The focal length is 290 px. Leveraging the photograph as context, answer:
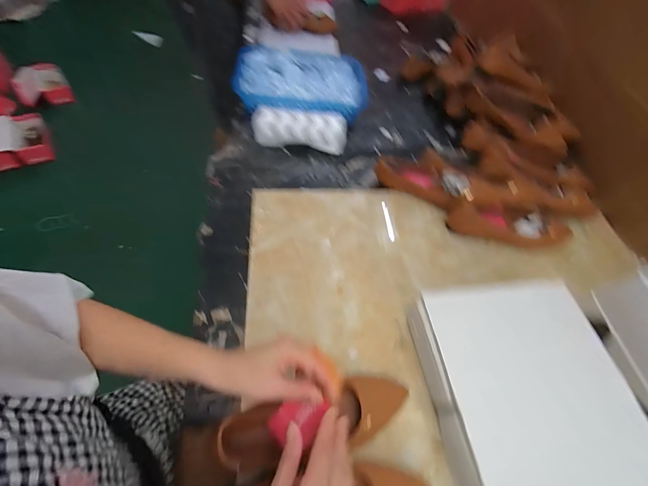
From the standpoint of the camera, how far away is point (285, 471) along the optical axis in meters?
0.278

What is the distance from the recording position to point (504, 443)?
1.427ft

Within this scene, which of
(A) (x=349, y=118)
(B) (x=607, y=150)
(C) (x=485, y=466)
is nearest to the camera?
(C) (x=485, y=466)

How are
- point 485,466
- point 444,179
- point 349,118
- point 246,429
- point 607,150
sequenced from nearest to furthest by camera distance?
point 246,429
point 485,466
point 444,179
point 349,118
point 607,150

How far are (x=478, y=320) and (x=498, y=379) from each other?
93 millimetres

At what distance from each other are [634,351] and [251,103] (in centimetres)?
86.0

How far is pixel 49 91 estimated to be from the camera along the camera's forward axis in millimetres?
1645

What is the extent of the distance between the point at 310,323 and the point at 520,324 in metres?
0.342

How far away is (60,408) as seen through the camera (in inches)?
9.55

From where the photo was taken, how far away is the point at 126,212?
141.8 centimetres

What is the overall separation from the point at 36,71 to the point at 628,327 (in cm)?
263.2

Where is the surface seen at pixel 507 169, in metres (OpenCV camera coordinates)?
(0.412, -0.166, 0.660)

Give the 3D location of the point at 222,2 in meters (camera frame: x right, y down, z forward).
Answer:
(-0.302, -0.713, 0.869)

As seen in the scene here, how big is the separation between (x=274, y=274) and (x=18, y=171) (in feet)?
5.393

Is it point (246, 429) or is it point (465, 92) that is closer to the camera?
point (246, 429)

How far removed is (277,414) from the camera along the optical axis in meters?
0.367

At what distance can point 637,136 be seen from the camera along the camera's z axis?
2.645 ft

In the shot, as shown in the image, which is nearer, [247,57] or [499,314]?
[499,314]

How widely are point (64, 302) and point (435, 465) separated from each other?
495mm

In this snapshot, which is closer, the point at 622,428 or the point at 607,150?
the point at 622,428

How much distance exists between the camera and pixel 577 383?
16.96 inches

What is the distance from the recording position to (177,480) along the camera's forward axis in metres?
0.375

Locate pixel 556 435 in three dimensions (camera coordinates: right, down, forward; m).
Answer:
(0.325, 0.269, 0.411)
